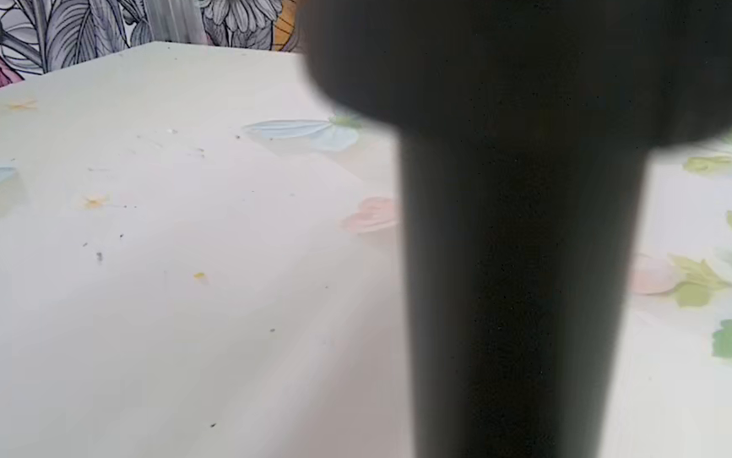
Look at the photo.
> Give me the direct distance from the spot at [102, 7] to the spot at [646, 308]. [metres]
About 0.638 metres
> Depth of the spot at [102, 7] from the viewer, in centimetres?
About 67.4 centimetres
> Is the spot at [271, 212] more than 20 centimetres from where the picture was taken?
Yes
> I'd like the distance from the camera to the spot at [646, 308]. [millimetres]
About 214 millimetres
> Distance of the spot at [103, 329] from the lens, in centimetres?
About 24.6 centimetres
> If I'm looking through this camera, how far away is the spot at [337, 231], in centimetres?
About 29.7 centimetres
